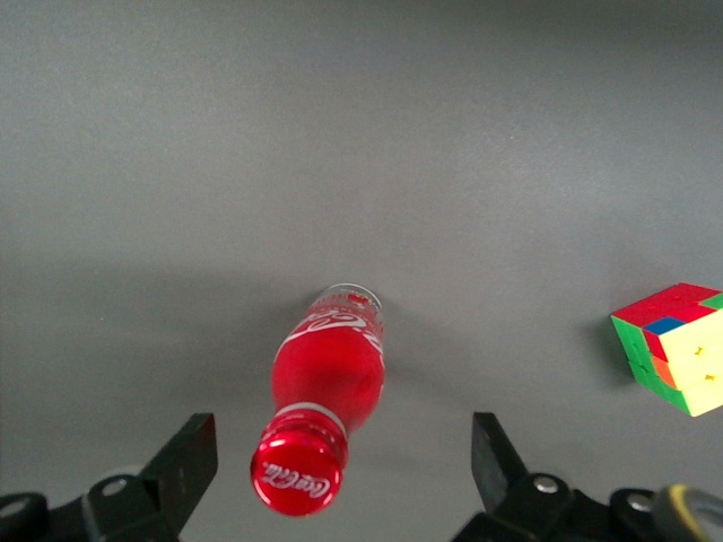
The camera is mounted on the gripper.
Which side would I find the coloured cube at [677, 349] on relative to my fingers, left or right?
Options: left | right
right
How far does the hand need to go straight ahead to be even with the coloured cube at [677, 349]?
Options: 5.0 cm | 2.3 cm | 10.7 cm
10.7 cm
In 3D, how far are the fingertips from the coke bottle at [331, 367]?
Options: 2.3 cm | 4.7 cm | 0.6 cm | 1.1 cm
2.3 cm
